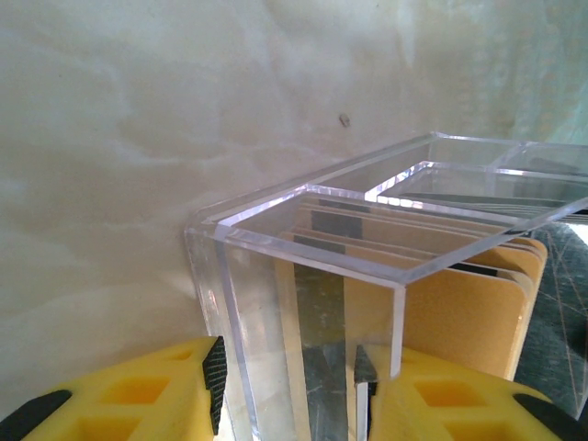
Prompt: From the camera, how far is the spot at column 444, row 128, in m? Tell me briefly.
Response: 0.13 m or so.

Prompt: From the camera, how far is the spot at column 178, row 73, in m? Tell me briefly.
Response: 0.07 m or so.

Prompt: From the camera, how far is the spot at column 145, row 139, in m? Tell me briefly.
Response: 0.07 m or so.

Prompt: From the camera, how far is the spot at column 537, row 245, in m? Tell me briefly.
Response: 0.07 m or so.

Prompt: From the camera, how far is the spot at column 469, row 297, in m? Tell me briefly.
Response: 0.07 m or so.

